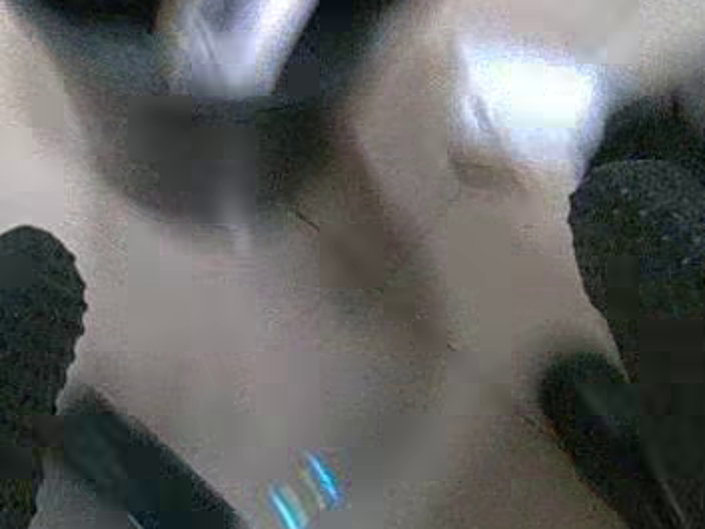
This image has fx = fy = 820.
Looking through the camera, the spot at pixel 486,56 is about 27in away.
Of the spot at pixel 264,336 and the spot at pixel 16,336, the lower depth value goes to the spot at pixel 16,336.
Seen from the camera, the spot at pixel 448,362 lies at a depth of 24in.
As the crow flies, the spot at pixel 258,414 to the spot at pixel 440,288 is 6in.
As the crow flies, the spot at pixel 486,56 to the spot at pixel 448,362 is 10in.
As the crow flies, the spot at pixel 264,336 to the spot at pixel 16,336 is 20in.
